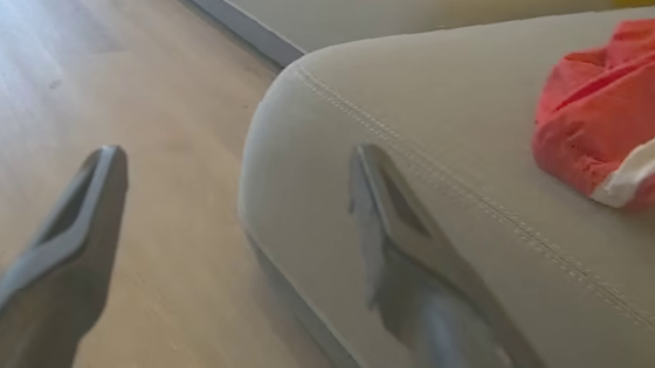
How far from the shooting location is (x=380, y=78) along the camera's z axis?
1.927 ft

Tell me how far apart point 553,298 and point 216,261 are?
0.512m

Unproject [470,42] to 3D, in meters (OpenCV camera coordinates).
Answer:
(0.167, -0.167, 0.680)

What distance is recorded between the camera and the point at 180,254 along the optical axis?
0.828 metres

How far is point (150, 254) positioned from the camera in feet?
2.667

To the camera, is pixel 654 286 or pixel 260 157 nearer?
pixel 654 286

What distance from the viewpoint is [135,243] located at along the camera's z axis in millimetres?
824

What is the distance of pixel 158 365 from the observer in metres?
0.683

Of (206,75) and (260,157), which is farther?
(206,75)

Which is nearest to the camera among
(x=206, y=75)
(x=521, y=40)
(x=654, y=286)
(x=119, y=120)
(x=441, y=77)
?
(x=654, y=286)

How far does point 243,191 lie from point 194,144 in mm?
379

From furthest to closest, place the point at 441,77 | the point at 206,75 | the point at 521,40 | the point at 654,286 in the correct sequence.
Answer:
the point at 206,75
the point at 521,40
the point at 441,77
the point at 654,286

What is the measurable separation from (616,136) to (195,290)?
21.35 inches

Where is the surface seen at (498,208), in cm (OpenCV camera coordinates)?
(13.1, 1.7, 47.0)

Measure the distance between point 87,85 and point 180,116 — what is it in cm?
22.0

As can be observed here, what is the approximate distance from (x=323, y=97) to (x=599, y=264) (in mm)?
288

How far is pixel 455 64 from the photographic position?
0.619 meters

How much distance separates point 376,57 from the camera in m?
0.622

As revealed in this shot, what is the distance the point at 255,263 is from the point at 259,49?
74.8 cm

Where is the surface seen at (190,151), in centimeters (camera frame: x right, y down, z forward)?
(-25.2, -5.9, 103.4)

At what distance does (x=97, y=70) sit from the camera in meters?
1.192

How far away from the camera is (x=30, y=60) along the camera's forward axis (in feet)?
3.819

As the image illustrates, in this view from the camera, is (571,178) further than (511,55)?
No
